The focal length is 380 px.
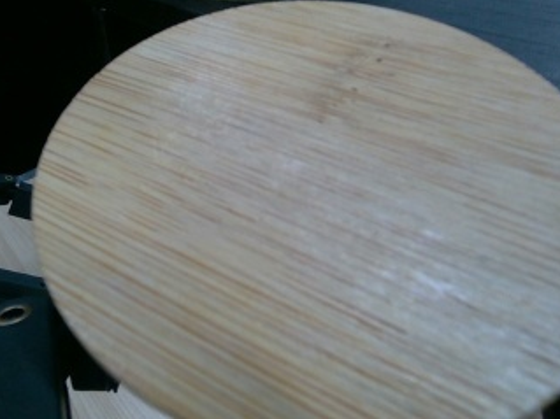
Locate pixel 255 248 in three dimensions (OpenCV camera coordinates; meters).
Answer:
(-0.004, 0.006, 0.064)

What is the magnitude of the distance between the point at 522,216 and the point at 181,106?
6.7cm

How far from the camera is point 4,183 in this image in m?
0.247

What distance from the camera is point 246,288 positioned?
0.060 meters

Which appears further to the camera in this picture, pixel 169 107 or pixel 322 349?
pixel 169 107

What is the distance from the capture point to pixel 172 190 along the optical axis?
7.0cm

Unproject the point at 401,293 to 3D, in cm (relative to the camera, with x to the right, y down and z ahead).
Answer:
(1.8, 1.3, 5.9)

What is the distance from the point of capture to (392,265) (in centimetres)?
6.1

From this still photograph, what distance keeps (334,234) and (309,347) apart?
0.019 metres

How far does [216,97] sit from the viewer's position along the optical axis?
8.2 centimetres

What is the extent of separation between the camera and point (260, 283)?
6.0 centimetres

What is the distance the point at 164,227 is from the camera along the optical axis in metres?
0.066

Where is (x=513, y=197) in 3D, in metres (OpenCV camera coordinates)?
(0.039, -0.002, 0.067)

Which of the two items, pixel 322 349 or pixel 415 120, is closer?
pixel 322 349

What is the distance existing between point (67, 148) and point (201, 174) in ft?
0.098

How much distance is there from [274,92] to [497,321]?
0.058 metres

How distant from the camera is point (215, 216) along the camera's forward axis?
67mm

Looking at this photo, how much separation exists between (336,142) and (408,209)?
0.019 m

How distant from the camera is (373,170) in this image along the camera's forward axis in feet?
0.232
